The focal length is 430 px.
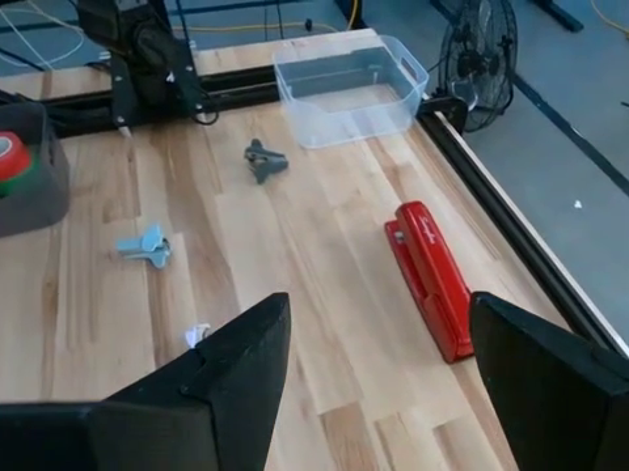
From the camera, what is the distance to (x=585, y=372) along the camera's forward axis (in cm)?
6.1

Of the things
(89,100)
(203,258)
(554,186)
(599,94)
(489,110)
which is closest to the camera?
(203,258)

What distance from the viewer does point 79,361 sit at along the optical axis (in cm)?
41.3

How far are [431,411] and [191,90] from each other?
1.762 feet

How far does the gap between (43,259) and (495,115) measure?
204.2cm

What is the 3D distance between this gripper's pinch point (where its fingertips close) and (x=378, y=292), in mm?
353

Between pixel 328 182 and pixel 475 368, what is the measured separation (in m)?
0.29

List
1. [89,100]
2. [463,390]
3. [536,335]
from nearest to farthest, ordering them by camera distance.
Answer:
[536,335], [463,390], [89,100]

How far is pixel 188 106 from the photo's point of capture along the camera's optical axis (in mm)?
631

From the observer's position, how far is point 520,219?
50.5 centimetres

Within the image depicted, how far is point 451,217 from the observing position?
20.45 inches

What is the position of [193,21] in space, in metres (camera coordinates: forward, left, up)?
(2.676, 0.748, 1.332)

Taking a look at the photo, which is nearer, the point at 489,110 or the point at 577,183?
the point at 577,183

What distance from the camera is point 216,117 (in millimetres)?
647

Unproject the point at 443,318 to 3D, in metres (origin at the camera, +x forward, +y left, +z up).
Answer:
(0.395, -0.124, -0.079)

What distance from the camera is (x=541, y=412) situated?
7.1 centimetres

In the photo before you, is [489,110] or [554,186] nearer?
[554,186]

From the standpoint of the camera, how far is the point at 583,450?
0.200ft

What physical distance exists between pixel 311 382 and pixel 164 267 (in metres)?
0.21

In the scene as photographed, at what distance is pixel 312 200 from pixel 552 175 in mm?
1657

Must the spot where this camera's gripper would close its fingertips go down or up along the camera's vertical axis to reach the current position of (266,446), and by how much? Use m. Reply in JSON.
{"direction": "down", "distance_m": 0.024}

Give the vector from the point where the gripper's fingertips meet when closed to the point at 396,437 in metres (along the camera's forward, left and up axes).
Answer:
(0.256, -0.053, -0.159)

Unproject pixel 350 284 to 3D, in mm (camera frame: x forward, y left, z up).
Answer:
(463, -40, -54)

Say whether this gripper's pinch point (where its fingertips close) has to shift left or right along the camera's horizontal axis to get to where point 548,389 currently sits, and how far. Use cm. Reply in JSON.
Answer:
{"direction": "right", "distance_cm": 2.1}

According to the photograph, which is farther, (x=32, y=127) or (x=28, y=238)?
(x=32, y=127)

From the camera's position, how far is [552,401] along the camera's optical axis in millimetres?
68

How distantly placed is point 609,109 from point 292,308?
2427 mm
